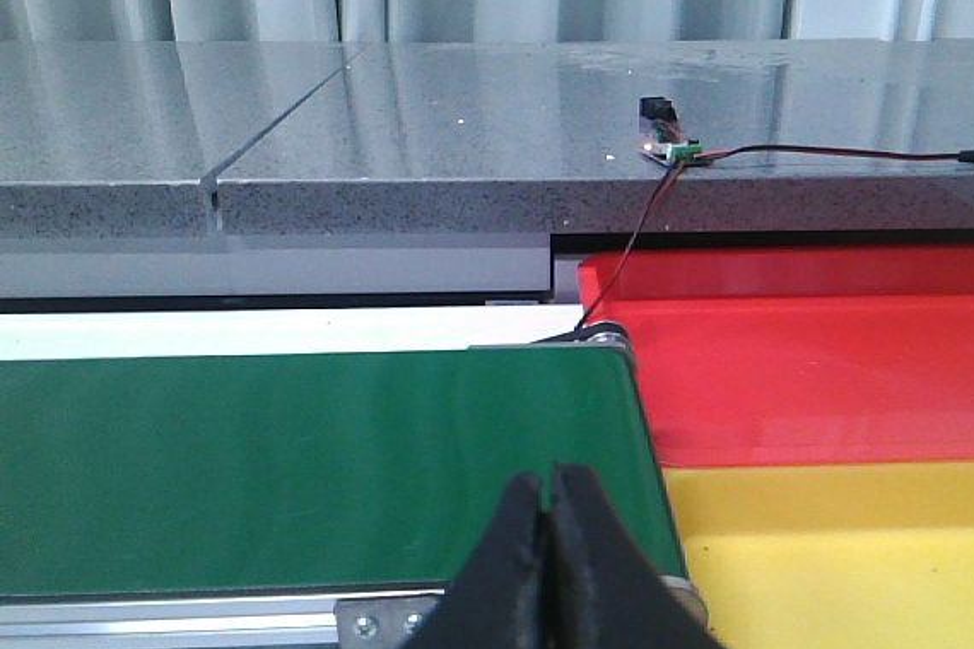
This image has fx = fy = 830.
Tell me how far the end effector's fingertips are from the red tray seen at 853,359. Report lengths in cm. 43.5cm
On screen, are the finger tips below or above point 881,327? Below
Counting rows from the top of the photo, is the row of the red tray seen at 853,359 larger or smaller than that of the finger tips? Smaller
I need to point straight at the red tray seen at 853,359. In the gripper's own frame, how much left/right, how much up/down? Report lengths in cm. Right 18.8cm; down 13.9cm
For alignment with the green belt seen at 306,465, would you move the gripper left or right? Left
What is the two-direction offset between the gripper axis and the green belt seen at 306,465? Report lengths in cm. Left 8.9cm; down 9.3cm
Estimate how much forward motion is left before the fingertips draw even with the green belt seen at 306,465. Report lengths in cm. 17.3cm
